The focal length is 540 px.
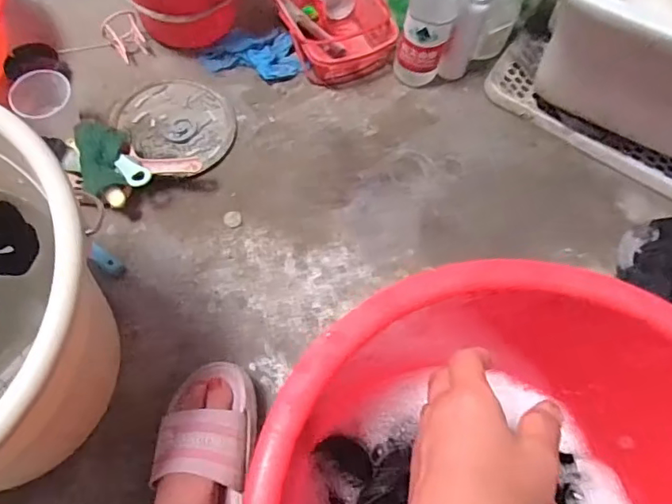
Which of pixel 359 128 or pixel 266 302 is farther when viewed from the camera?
pixel 359 128

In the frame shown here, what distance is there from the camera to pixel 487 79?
819 millimetres

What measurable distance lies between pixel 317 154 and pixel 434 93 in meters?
0.201

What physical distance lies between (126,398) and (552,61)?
0.665 m

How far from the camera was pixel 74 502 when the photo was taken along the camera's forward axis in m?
0.516

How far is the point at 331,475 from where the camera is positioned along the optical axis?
45.3 cm

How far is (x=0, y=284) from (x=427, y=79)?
62.7 cm

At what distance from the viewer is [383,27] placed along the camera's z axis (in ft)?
2.658

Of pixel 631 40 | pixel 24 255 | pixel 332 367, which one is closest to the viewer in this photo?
pixel 332 367

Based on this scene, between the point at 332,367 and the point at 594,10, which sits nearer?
the point at 332,367

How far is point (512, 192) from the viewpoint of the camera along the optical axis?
0.763 meters

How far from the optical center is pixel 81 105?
729 millimetres

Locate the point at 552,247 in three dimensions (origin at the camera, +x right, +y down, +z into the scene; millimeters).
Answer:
(277, -6, 745)

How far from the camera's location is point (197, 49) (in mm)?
799

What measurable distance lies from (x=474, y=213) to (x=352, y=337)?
45.3 centimetres

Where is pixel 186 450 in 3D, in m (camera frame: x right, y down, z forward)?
(-0.143, 0.189, 0.502)

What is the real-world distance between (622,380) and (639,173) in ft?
1.443

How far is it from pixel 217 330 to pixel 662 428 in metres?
0.430

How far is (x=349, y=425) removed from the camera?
48.4 centimetres

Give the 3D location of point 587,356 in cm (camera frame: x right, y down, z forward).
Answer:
(20.0, 8.5, 46.5)

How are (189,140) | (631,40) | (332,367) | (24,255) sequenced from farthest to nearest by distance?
1. (189,140)
2. (631,40)
3. (24,255)
4. (332,367)

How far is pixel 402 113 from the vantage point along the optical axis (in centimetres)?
79.4

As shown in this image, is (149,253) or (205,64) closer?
(149,253)
